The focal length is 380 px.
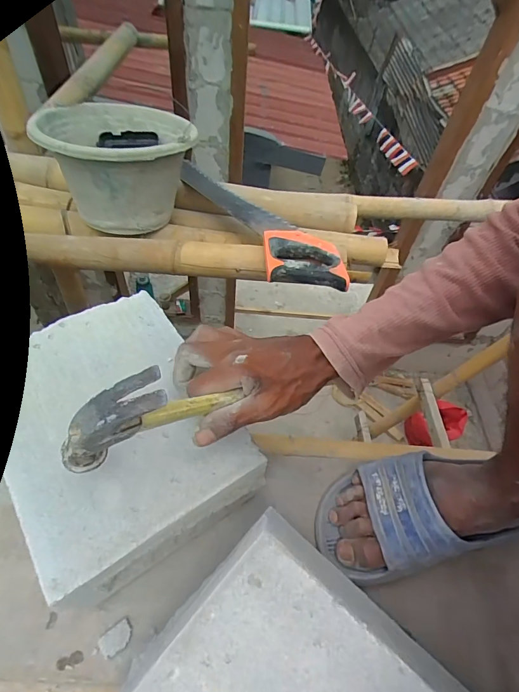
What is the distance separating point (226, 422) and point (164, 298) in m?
1.862

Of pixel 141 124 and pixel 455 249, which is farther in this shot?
pixel 141 124

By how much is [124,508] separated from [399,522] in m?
0.265

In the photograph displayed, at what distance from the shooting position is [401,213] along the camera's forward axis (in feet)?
3.435

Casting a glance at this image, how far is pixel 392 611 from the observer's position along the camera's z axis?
38.9 cm

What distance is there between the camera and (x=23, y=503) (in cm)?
31.1

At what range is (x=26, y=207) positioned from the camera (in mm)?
700

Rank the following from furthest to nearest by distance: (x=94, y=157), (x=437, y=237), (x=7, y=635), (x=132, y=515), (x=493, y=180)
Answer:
(x=437, y=237) > (x=493, y=180) > (x=94, y=157) > (x=7, y=635) > (x=132, y=515)

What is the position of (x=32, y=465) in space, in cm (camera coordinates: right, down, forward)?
(-19.6, 10.3, 32.9)

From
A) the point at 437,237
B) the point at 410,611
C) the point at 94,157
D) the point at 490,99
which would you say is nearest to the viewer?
the point at 410,611

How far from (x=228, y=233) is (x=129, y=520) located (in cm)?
55.4

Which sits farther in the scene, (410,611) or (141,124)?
(141,124)

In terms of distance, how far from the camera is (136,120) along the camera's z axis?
698 millimetres

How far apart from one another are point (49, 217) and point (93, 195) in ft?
0.475

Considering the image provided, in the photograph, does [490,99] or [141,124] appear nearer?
[141,124]

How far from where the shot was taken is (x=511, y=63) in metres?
1.134

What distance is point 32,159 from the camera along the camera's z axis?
0.763 meters

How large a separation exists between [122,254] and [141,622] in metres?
0.499

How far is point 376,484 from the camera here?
414 millimetres

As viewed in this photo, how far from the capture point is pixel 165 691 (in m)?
0.254

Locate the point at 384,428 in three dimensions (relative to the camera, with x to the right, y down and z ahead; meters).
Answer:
(0.613, 0.407, 1.878)

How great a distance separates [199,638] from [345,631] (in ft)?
0.324

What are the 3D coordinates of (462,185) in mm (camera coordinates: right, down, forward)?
(777, -617, 1464)
